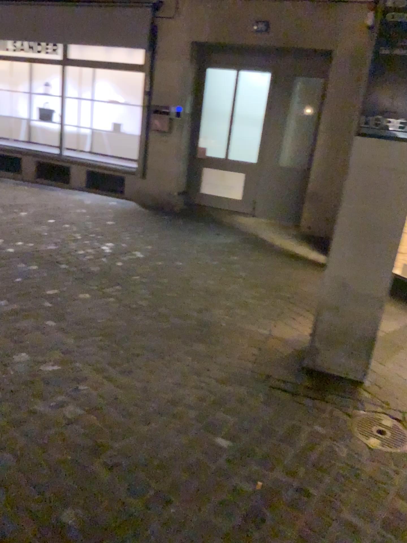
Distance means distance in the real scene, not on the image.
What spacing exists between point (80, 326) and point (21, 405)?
0.90 m

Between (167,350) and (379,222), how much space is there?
1439mm

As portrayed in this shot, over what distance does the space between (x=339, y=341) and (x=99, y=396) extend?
1.38 metres

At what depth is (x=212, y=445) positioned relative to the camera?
2.01 metres

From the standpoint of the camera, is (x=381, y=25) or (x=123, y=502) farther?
(x=381, y=25)

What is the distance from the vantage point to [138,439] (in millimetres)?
2018

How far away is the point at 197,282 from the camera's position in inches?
161

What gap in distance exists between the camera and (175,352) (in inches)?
110

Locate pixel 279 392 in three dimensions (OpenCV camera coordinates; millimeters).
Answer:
(417, 686, 2459)

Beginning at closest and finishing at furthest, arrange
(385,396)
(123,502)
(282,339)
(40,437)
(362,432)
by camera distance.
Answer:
1. (123,502)
2. (40,437)
3. (362,432)
4. (385,396)
5. (282,339)

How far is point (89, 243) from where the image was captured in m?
4.91

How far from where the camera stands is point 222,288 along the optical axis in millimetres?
3984

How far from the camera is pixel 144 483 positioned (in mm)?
1780

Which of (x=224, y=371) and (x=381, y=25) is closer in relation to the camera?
(x=381, y=25)

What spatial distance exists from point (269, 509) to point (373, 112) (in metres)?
1.90

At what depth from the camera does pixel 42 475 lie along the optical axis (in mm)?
1790

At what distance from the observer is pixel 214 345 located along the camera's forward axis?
2922mm

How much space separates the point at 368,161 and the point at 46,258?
309 centimetres

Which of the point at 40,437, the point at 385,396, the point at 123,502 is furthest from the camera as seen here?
the point at 385,396

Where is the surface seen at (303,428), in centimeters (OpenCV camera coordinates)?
(48, 78, 219)

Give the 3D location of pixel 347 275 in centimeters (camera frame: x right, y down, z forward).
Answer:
(81, 6, 254)

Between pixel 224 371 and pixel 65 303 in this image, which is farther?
pixel 65 303

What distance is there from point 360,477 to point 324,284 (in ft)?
3.41
